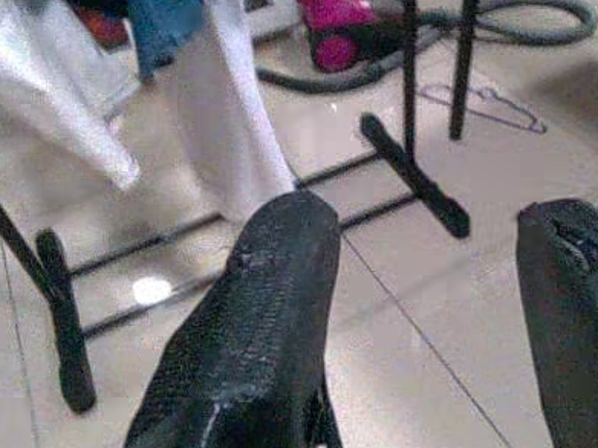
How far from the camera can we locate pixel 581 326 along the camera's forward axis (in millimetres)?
70

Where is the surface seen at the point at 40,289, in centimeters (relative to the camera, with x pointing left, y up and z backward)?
(39.4, -9.9, -102.0)

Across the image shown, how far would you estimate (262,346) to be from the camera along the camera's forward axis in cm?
6.5

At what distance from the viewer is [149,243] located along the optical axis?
1.17m

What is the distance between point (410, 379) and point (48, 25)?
0.65m

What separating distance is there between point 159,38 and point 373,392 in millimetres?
565

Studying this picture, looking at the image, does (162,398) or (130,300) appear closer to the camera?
(162,398)

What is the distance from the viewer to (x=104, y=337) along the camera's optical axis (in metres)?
1.04

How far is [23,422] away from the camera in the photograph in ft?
3.14

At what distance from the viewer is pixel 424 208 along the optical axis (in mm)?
1139

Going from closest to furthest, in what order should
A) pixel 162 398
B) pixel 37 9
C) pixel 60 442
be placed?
pixel 162 398 → pixel 37 9 → pixel 60 442

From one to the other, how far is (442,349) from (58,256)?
0.67 m

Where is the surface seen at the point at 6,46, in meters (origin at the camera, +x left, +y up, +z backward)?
(0.268, 0.165, -0.597)

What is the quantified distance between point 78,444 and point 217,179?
1.344ft

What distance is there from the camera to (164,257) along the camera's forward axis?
114.6 cm

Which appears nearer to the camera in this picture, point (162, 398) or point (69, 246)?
point (162, 398)

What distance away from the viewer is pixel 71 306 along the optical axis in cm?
105.0

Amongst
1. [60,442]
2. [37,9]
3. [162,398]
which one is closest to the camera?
[162,398]

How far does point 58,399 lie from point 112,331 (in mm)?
123

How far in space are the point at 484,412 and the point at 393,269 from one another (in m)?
0.28

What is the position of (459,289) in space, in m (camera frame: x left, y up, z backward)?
(-0.259, -0.107, -0.998)

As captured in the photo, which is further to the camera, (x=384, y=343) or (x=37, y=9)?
(x=384, y=343)

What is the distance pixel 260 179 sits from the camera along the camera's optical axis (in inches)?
35.28
